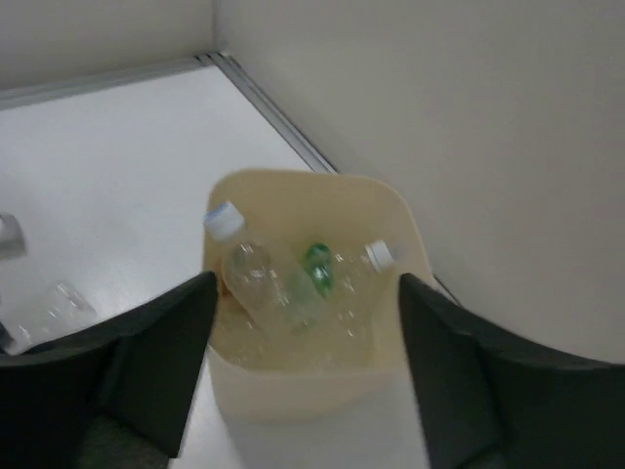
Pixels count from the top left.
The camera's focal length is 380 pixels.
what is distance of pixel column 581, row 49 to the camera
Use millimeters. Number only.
390
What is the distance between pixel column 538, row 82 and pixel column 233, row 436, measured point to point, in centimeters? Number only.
55
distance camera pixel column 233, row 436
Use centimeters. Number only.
47
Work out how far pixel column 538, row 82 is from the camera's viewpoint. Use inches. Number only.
17
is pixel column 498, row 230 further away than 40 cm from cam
yes
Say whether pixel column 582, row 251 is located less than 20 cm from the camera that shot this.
no
